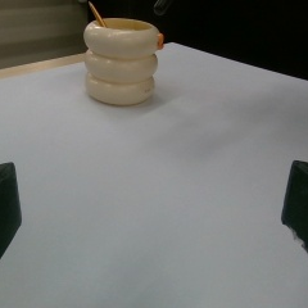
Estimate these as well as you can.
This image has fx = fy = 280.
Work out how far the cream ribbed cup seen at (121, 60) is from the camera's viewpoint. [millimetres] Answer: 353
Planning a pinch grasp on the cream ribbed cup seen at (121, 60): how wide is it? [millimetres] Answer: 96
